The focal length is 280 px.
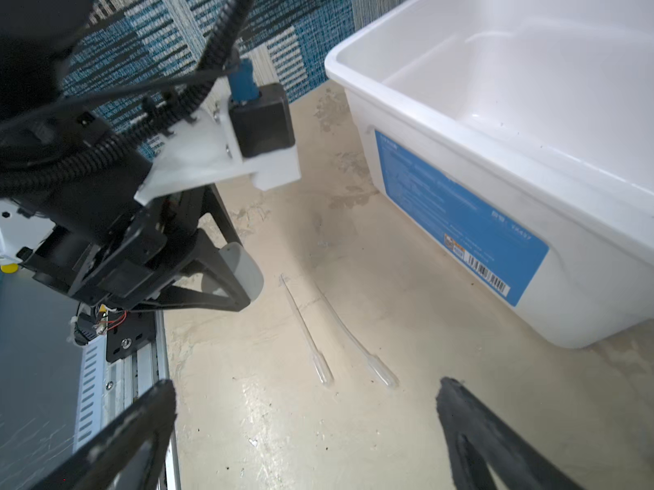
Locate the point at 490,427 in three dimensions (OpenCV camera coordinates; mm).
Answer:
(42, 44, 75)

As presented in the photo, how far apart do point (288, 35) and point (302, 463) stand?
69.7 centimetres

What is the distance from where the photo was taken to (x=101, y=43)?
0.451 metres

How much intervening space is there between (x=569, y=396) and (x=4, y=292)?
87.3 cm

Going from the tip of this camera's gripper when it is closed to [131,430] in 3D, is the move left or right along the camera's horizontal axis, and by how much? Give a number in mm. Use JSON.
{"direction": "left", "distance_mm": 43}

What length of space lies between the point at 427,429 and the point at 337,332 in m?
0.113

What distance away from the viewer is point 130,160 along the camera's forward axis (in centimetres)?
14.5

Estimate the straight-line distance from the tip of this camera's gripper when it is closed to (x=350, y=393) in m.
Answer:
0.200

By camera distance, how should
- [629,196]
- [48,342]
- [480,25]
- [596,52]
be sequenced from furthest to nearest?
[48,342]
[480,25]
[629,196]
[596,52]

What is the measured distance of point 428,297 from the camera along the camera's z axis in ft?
0.996

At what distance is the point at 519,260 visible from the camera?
0.216 meters

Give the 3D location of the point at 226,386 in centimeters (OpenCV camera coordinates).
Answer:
(-11.5, 14.9, 30.6)

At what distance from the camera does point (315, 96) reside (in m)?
0.590

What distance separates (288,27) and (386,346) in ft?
2.030

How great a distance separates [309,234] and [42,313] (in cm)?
48.6

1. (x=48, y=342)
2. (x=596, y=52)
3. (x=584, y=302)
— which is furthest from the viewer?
(x=48, y=342)

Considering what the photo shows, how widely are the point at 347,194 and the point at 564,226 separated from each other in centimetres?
27.9

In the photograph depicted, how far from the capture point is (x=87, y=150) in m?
0.127

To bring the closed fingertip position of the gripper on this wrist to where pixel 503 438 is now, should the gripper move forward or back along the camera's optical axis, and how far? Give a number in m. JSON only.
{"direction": "back", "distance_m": 0.023}

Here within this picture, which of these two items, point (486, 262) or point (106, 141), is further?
point (486, 262)

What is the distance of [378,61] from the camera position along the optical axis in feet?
0.999

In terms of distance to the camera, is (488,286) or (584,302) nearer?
(584,302)

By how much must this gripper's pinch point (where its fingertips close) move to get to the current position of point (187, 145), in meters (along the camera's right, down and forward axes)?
(-0.067, -0.099, 0.048)

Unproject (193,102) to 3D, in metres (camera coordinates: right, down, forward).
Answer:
(-0.065, -0.065, 0.129)

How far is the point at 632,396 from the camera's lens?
0.749 feet

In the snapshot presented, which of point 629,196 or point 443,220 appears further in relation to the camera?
point 629,196

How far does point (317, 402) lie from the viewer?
27.7 centimetres
